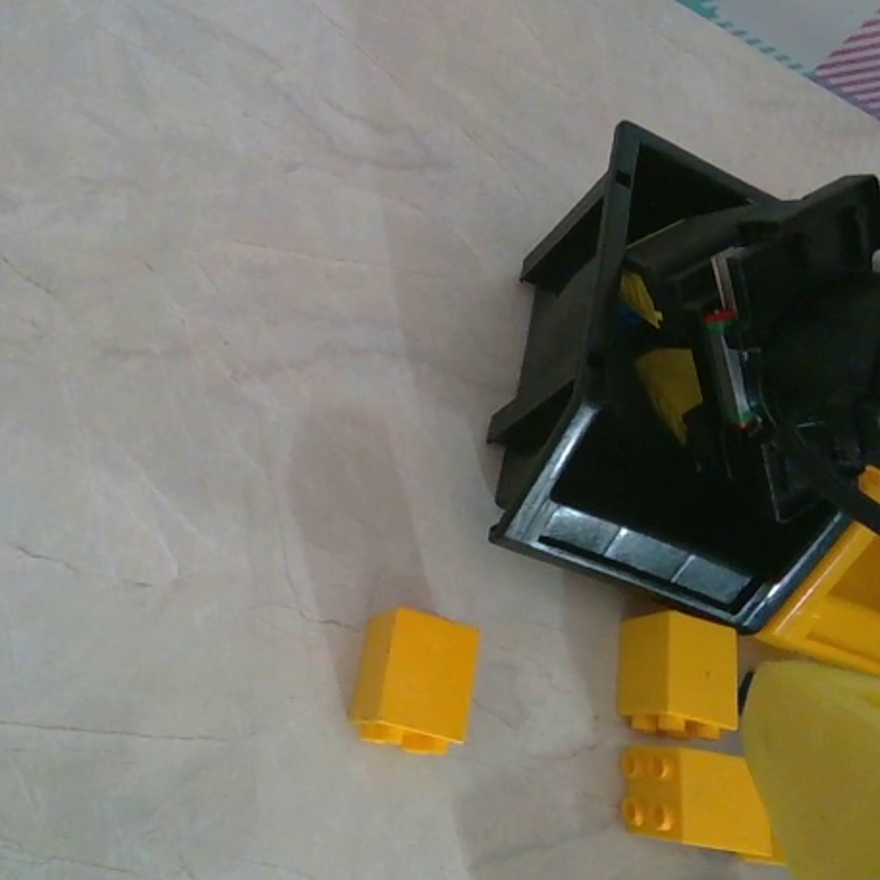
Q: Edge to edge, how wide is the small yellow lego located at [417, 659], in centimeters?
A: 4.0
